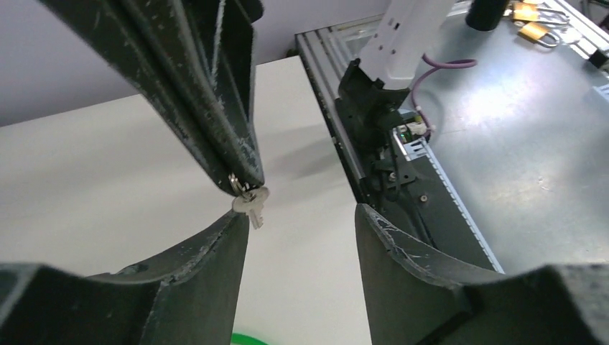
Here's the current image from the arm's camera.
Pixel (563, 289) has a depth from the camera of 3.4 cm.
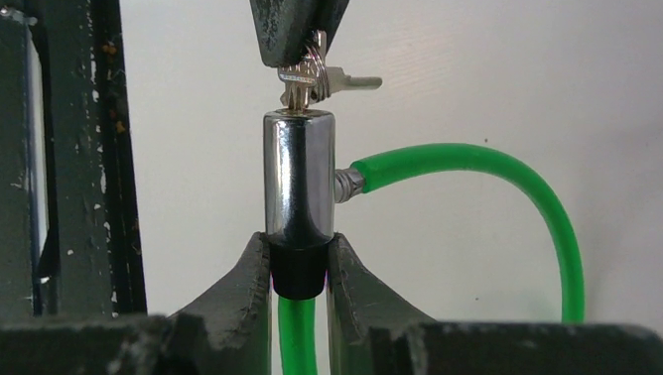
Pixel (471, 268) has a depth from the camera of 29.3 cm.
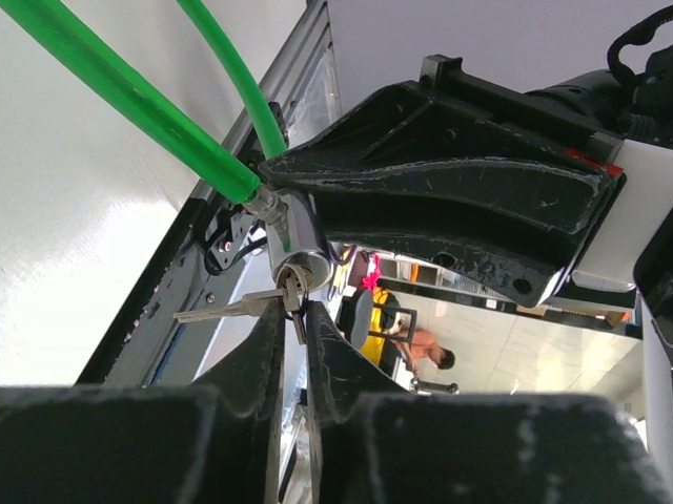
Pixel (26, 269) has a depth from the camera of 25.1 cm.
